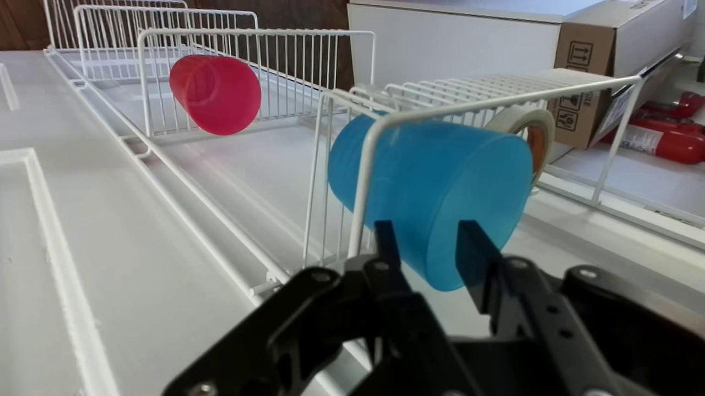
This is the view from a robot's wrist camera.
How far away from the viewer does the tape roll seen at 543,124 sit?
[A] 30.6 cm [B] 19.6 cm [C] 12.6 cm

A

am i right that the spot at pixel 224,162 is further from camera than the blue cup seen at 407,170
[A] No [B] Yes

B

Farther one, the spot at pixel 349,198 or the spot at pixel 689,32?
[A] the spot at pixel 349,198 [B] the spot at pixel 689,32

B

